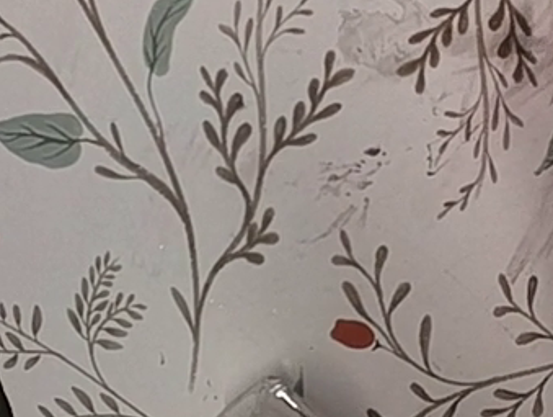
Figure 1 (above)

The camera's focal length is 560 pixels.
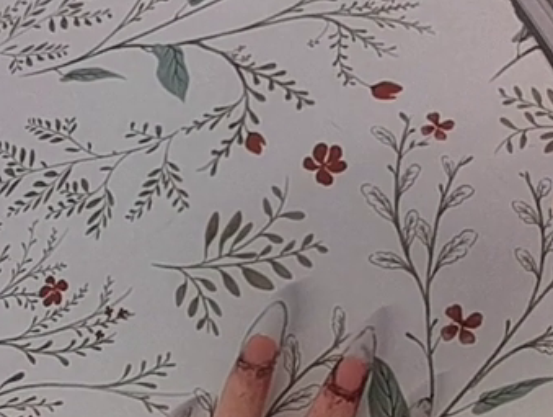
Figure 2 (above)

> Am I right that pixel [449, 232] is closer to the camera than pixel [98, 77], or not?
yes
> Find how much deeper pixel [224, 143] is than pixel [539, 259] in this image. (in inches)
about 2.0 inches
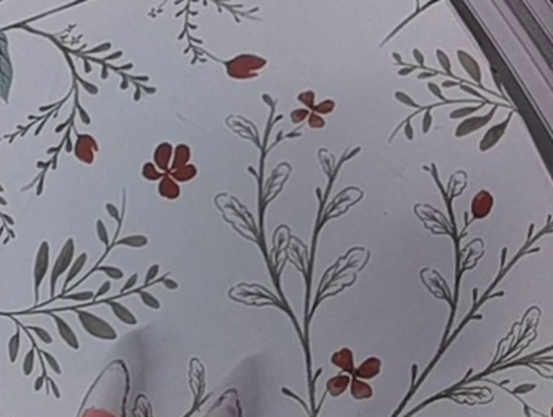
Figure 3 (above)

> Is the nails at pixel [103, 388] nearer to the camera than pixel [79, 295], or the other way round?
the nails at pixel [103, 388]
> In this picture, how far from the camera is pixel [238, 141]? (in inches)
about 6.4 inches
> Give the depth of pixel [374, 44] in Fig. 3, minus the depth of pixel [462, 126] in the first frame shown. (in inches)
1.4 inches
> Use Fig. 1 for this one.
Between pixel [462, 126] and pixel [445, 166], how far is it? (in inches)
about 0.4 inches
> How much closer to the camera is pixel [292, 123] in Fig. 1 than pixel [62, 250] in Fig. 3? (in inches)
1.2 inches
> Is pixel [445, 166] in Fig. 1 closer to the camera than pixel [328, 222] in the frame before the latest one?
yes
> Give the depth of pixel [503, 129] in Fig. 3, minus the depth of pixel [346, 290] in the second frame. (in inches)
-1.6 inches
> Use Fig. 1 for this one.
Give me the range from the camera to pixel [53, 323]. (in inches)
about 5.5 inches
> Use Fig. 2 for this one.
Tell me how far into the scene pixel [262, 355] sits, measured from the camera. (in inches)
about 6.8 inches
